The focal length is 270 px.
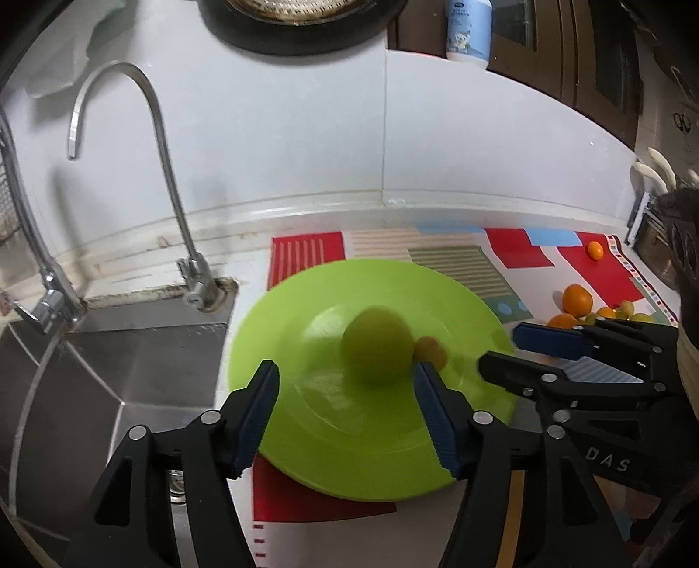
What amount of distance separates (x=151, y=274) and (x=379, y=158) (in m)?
0.34

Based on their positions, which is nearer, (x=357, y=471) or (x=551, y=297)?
(x=357, y=471)

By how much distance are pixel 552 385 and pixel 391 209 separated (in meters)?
0.29

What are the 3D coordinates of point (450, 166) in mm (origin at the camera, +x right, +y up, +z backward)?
(139, 173, -308)

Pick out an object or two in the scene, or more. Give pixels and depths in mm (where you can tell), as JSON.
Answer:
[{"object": "lime-green plate", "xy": [305, 440], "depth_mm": 144}, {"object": "steel sink", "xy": [101, 371]}, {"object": "small brown fruit", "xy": [431, 351], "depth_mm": 176}, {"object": "large green fruit", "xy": [375, 347]}, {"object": "lotion bottle", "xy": [469, 29]}]

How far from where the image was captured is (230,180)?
0.28 meters

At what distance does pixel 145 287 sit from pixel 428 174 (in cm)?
41.0

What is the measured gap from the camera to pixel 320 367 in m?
0.20

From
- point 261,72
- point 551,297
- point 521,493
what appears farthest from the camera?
point 551,297

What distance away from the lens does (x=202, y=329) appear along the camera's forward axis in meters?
0.26

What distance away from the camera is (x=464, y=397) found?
8.5cm

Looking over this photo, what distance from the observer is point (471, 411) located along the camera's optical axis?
78mm

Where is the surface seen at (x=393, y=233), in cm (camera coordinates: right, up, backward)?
(6.1, 8.2, -33.5)

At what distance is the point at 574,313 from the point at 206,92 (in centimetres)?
48.3

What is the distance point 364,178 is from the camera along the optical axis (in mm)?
310

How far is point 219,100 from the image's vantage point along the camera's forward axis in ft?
0.71

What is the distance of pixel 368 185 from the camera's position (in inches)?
12.48

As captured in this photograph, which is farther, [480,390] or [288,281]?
[288,281]
